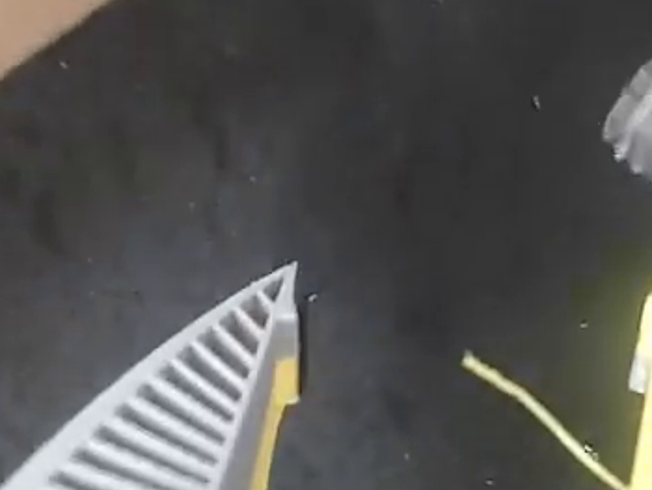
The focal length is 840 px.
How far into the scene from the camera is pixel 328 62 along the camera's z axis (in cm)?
17.2

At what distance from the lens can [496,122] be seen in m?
0.164

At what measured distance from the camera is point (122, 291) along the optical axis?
0.595 feet

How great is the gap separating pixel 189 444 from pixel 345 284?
0.076 m

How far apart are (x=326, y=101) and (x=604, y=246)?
0.206 feet

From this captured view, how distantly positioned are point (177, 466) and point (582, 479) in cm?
9.3

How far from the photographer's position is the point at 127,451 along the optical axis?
0.319 feet

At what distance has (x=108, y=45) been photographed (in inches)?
7.16

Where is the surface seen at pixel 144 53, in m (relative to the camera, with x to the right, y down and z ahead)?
(-0.038, -0.040, 0.180)

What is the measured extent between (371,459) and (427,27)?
8.7cm

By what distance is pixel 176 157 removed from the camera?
0.179m

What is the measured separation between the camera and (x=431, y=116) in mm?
168

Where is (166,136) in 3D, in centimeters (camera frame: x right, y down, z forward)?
(-3.3, -2.3, 17.9)

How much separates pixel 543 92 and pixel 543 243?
0.030 meters

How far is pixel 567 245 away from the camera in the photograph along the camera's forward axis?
0.528 ft

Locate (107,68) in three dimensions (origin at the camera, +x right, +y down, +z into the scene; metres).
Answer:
(-0.046, -0.038, 0.182)

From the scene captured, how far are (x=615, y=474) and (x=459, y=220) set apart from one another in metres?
0.056

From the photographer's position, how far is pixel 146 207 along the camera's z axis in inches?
7.10
